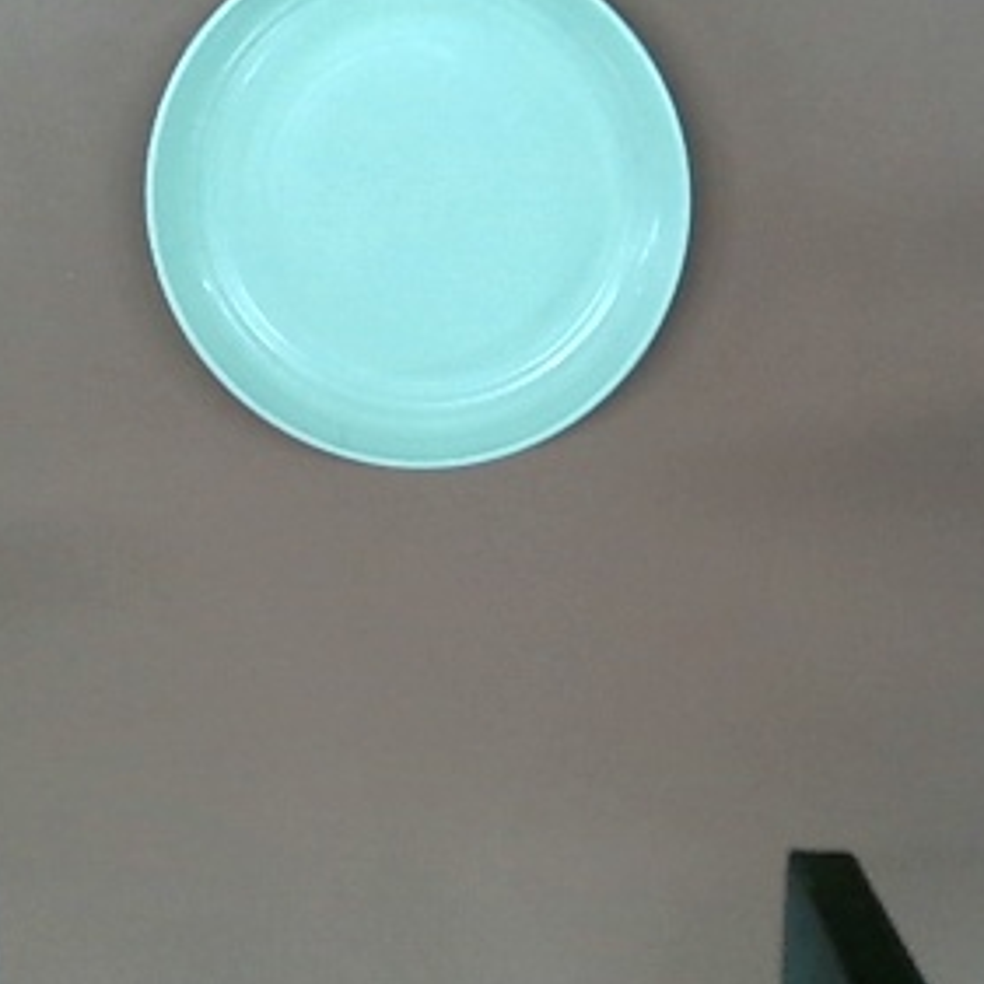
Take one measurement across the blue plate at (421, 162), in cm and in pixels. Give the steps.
Real size ≈ 19.8 cm
Edge pixels: (148, 197), (688, 197)
Apparent size = 688 − 148 = 540 px
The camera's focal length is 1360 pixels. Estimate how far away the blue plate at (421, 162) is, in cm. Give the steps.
Depth = focal length × real size / apparent size = 1360 × 19.8 / 540 = 49.9 cm
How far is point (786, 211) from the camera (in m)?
0.515
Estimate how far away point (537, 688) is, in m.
0.576
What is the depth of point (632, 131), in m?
0.496
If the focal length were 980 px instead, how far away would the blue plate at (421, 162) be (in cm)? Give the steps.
Depth = focal length × real size / apparent size = 980 × 19.8 / 540 = 35.9 cm
